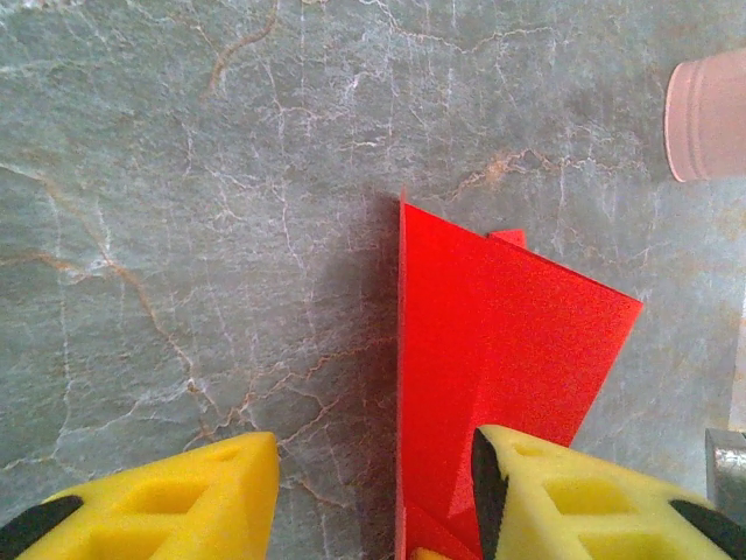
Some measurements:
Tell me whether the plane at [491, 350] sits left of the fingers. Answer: no
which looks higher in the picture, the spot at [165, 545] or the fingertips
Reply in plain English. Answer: The fingertips are higher in the picture.
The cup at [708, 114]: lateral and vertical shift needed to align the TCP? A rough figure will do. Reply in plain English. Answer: In its own frame, the gripper should go toward the cup at [708, 114] by 233 mm right and 38 mm up.
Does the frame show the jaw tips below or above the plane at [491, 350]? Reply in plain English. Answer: The jaw tips appear below the plane at [491, 350] in the frame.
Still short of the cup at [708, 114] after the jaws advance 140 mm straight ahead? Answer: yes
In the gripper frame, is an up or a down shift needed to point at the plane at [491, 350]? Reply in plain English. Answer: For pointing at the plane at [491, 350], the required vertical shift in the gripper frame is down.
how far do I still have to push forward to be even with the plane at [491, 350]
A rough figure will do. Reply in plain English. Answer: Along the tool axis, the plane at [491, 350] sits beyond the tool tip by 74 mm.
